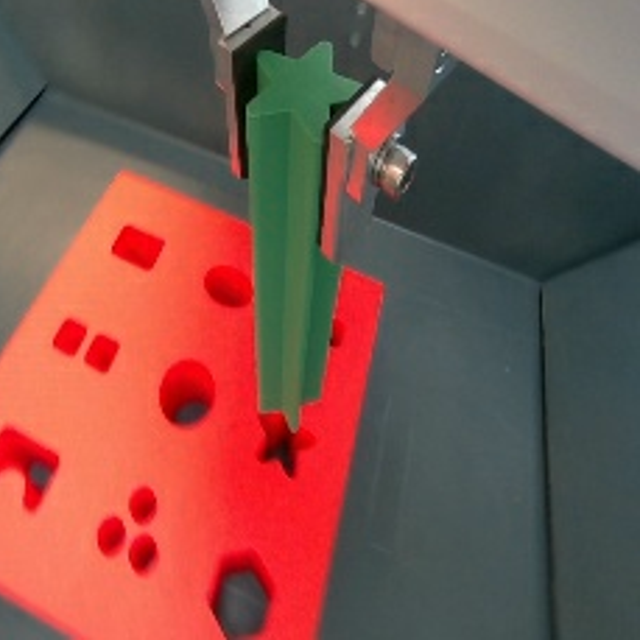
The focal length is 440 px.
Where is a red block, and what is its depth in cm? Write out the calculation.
Position in the image: (115, 468)
Edge pixels: (0, 358), (339, 511)
Apparent span = √((339 - 0)² + (511 - 358)²) = 372 px
Actual span ≈ 22.5 cm
Depth = focal length × actual span / apparent span = 440 × 22.5 / 372 = 26.6 cm
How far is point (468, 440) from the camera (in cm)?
33.2
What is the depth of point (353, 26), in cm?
34.2
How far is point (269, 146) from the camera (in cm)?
13.1
